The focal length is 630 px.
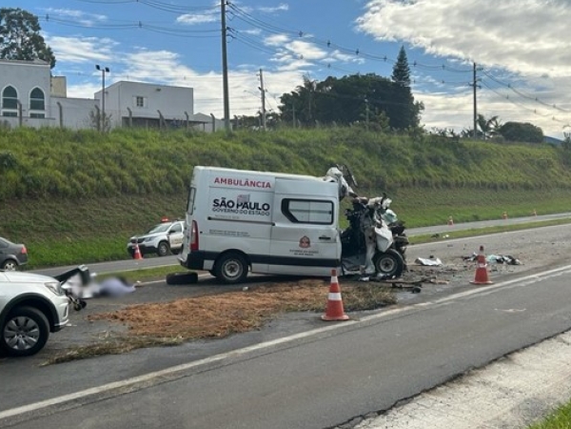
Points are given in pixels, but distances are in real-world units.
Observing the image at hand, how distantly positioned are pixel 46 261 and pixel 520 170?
51.3m

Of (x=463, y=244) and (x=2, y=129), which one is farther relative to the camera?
(x=2, y=129)

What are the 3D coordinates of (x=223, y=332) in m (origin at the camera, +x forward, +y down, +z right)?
(8.82, 1.63, -0.86)

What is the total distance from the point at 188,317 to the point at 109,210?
2055cm

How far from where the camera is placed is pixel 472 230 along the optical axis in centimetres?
3037

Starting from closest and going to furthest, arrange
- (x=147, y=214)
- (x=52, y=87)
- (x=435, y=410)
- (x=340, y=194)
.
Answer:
(x=435, y=410)
(x=340, y=194)
(x=147, y=214)
(x=52, y=87)

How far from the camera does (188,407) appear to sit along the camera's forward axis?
18.9ft

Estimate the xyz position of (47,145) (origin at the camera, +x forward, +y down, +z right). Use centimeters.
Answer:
(3189, -345, -1193)

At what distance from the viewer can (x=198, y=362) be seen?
7297 millimetres

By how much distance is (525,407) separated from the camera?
5745 mm

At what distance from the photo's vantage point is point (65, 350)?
8.05 meters

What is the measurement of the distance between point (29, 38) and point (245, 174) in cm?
7506

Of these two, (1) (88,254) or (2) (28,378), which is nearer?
(2) (28,378)

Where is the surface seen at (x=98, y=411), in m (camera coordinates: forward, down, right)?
(5.69, 1.76, -1.67)

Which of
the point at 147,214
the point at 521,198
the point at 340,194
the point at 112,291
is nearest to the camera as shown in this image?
the point at 112,291

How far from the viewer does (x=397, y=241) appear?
14.7 metres

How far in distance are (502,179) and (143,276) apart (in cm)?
4898

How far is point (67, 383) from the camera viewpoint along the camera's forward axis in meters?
6.57

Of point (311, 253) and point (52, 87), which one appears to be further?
point (52, 87)

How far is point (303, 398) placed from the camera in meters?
5.99

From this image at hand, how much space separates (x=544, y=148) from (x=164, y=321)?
6957cm

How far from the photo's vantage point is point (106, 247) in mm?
25614

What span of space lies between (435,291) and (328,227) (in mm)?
2768
